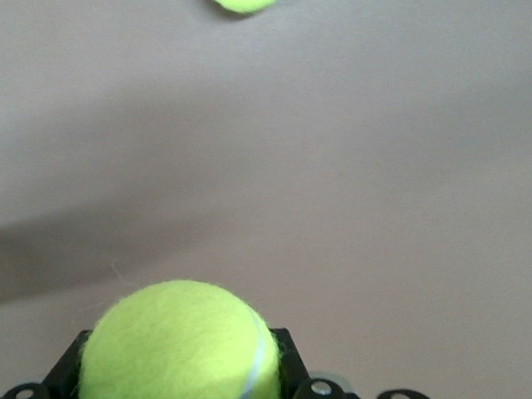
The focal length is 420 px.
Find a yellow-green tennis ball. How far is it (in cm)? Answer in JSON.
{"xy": [179, 364], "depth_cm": 11.4}
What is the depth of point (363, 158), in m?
0.37
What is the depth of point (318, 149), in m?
0.37
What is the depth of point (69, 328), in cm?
42.3
